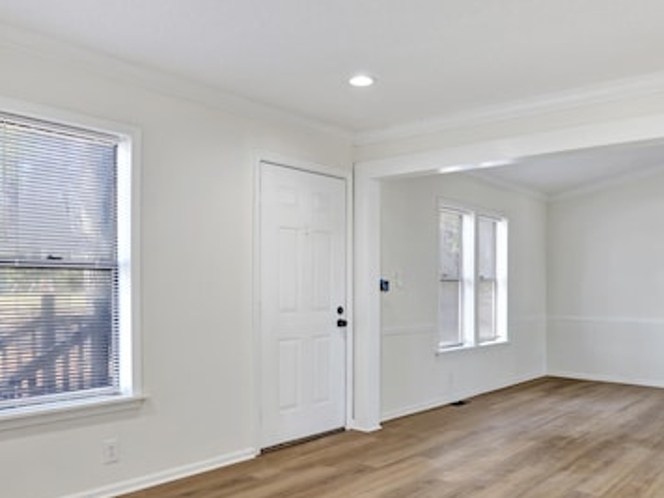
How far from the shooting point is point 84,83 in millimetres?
3450

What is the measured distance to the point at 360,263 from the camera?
5.07m

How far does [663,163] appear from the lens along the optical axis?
23.6 feet

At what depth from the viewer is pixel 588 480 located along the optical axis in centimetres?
363

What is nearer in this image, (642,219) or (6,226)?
(6,226)

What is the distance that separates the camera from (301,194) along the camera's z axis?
15.5 ft

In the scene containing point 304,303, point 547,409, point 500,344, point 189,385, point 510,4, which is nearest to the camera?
point 510,4

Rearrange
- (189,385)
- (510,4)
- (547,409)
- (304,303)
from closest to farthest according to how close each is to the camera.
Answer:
(510,4) → (189,385) → (304,303) → (547,409)

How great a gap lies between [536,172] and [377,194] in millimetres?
2698

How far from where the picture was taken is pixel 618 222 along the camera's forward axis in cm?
764

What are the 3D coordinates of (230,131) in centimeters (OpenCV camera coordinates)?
(-70, -80, 420)

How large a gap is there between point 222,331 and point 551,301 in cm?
575

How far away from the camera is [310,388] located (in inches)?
185

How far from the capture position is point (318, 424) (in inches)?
187

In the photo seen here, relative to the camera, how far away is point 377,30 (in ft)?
10.2

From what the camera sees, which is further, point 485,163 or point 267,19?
point 485,163

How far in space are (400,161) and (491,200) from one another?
255 centimetres

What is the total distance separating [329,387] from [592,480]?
2.16m

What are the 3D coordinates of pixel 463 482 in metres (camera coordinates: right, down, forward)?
(0.85, 1.51, 3.61)

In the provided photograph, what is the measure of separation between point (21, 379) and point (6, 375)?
8cm

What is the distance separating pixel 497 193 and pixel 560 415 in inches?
111

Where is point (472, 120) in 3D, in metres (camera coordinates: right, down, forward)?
(1.06, -0.95, 4.45)

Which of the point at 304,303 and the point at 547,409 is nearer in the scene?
the point at 304,303
